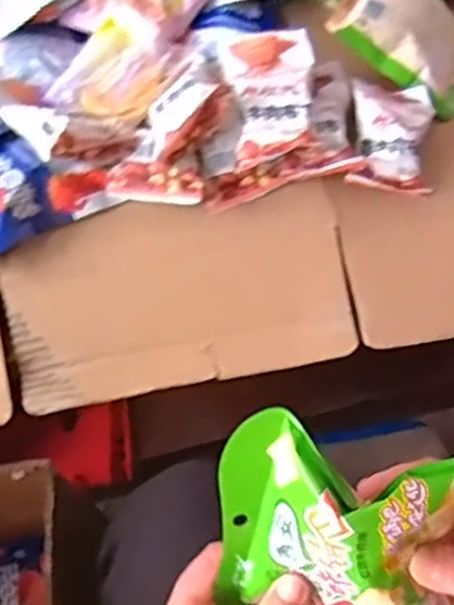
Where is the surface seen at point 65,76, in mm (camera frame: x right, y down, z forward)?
(-135, -193, 678)

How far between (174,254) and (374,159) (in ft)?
0.623

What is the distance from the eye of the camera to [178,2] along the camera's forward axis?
703mm

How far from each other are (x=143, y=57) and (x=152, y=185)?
125 millimetres

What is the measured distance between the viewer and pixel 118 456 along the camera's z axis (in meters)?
0.890

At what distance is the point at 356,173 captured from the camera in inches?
23.71

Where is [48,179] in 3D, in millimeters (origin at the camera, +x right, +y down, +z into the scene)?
(-140, -95, 620)

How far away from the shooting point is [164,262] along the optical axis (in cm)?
61.9

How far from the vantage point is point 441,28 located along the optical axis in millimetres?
708

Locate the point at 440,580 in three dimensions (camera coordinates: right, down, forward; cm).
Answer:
(10.3, 13.4, 31.1)

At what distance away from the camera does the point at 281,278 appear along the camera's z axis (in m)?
0.603

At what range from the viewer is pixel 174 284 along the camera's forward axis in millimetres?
614

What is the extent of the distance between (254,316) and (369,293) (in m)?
0.099

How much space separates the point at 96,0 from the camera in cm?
70.5

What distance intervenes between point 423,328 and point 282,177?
0.174 m

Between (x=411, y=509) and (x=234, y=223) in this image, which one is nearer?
(x=411, y=509)

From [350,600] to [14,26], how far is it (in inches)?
23.84

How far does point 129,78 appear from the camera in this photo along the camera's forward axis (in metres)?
0.646

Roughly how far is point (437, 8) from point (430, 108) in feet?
0.404

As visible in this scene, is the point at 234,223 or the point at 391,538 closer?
the point at 391,538
